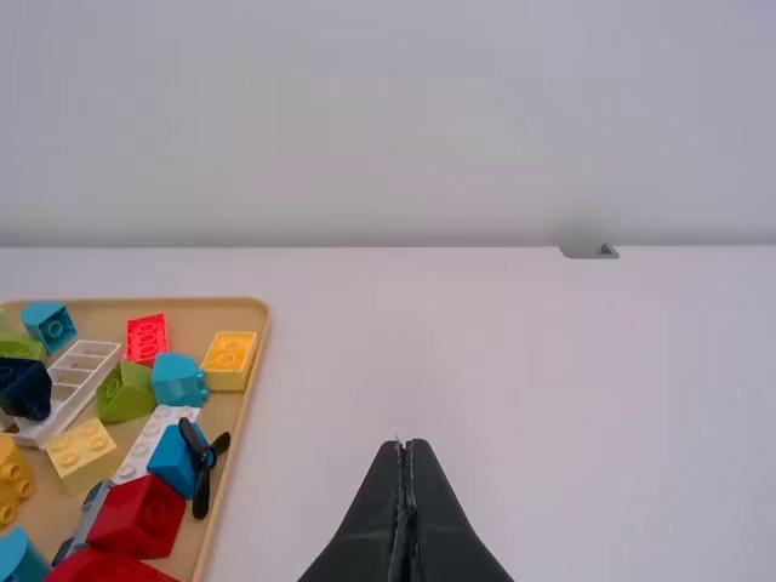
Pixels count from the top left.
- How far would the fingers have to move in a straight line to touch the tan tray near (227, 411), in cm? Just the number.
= 28.2
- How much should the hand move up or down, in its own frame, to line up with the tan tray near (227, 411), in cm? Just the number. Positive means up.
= -15.4
